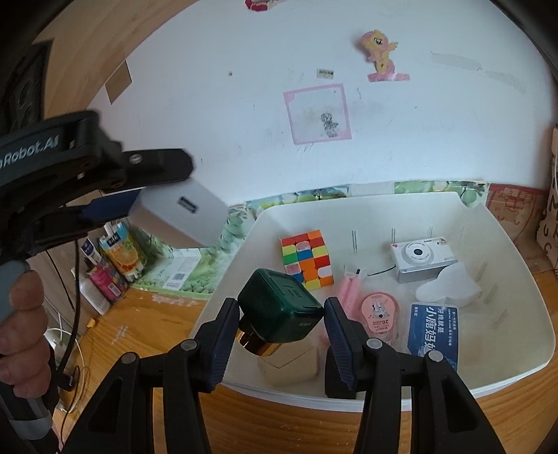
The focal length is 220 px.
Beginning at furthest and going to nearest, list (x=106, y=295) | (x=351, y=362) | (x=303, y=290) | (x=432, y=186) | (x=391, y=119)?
(x=106, y=295) > (x=432, y=186) > (x=391, y=119) > (x=303, y=290) > (x=351, y=362)

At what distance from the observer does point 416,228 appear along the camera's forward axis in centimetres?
26.4

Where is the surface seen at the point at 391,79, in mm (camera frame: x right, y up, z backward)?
(122, 188, -164)

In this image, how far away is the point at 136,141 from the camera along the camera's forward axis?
294 mm

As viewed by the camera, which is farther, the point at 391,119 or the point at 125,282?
the point at 125,282

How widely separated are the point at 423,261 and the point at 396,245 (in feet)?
0.163

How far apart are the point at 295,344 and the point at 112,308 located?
459mm

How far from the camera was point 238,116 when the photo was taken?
241 mm

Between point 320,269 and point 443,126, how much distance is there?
244 millimetres

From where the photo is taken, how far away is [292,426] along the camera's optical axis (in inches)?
5.95

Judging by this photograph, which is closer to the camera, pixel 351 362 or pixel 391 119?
pixel 351 362

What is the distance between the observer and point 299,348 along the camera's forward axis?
0.196 meters

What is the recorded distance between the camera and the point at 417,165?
0.219 meters

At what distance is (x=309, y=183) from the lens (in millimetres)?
280

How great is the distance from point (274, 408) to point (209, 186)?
318 millimetres

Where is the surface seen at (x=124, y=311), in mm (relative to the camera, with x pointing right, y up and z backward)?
(-344, -140, -361)

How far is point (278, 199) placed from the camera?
307 mm

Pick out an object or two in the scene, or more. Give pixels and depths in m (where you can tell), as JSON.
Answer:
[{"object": "beige case", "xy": [288, 363], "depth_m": 0.186}, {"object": "tape roll", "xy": [378, 310], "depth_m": 0.208}, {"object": "blue card", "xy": [434, 328], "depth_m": 0.153}, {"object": "white bin", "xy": [505, 244]}, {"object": "wooden tabletop", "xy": [138, 322], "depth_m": 0.323}, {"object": "small black block", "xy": [337, 381]}]
